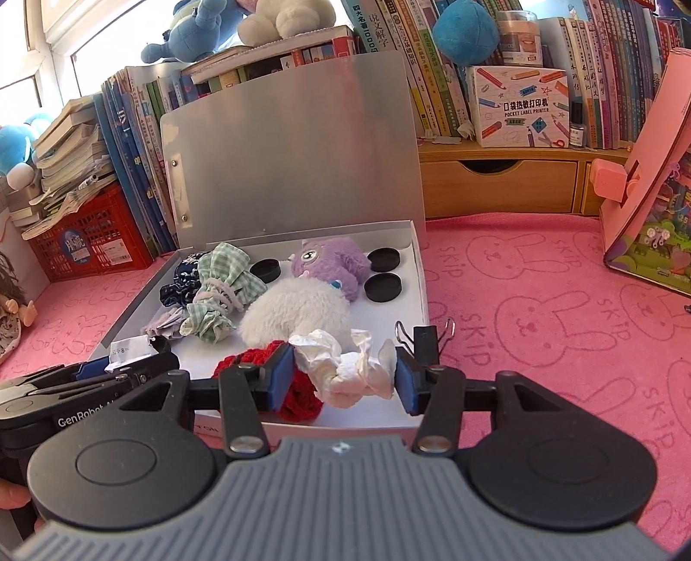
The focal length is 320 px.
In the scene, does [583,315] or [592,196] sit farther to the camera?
[592,196]

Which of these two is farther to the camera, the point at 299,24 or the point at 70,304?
the point at 70,304

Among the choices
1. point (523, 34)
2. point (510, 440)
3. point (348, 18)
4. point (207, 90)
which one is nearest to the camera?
point (510, 440)

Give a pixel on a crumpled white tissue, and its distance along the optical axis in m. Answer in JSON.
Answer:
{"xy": [345, 367], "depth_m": 0.122}

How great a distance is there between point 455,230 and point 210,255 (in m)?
0.271

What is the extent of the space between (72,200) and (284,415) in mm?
375

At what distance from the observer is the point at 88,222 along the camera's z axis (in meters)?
0.407

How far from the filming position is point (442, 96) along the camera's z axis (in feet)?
1.125

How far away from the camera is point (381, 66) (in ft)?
0.913

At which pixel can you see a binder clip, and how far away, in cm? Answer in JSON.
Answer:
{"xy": [426, 337], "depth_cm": 19.2}

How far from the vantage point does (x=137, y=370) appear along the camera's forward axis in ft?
0.520

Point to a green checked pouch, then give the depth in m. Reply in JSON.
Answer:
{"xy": [220, 289], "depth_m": 0.275}

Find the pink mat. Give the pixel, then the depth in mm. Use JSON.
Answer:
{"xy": [539, 324], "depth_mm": 222}

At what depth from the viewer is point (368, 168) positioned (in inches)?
12.74

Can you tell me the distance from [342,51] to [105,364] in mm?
369

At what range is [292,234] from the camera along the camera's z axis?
0.348 metres

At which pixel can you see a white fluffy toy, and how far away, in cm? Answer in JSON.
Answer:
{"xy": [293, 311], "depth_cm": 22.9}

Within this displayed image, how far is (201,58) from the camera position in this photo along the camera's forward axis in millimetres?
342

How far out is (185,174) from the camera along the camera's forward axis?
0.360m

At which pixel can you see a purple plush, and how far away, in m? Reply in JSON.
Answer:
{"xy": [328, 263], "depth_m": 0.283}

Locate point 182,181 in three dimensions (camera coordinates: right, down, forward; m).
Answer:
(-0.203, -0.119, 0.364)

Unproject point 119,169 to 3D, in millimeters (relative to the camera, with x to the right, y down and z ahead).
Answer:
(-317, -150, 362)

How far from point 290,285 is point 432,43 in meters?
0.328
